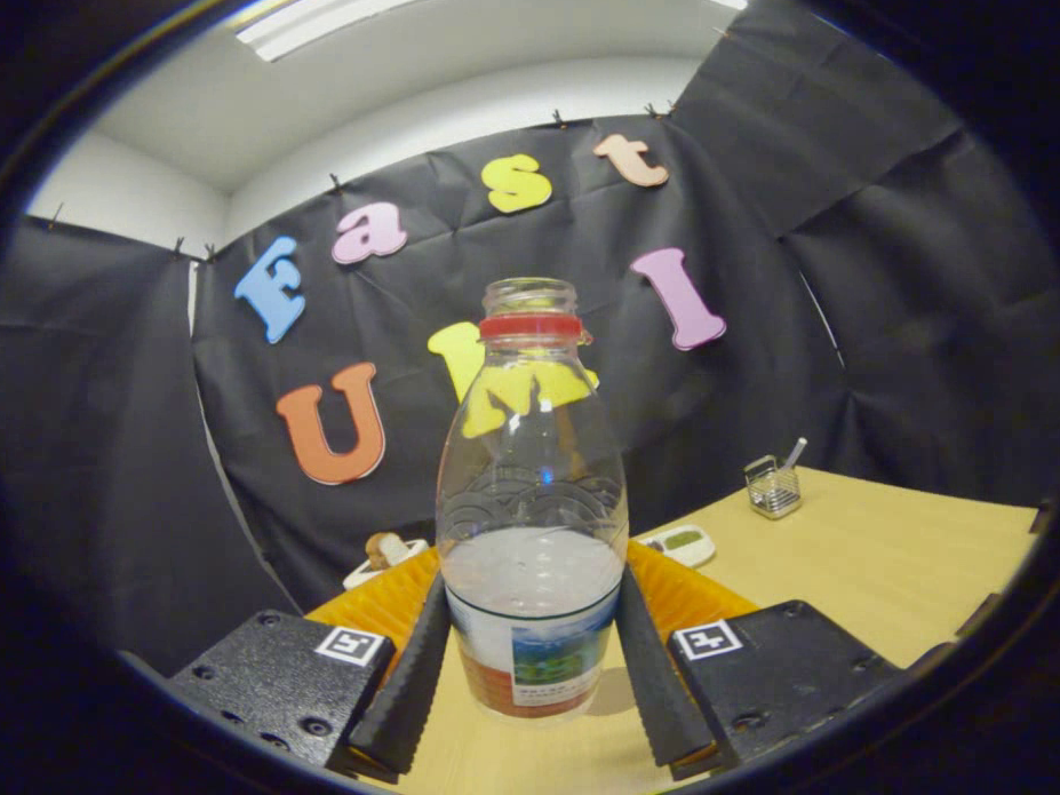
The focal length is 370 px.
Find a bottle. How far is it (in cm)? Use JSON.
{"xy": [531, 478], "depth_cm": 9.5}
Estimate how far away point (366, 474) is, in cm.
82.5
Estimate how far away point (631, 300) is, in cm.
86.3
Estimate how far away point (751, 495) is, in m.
0.598
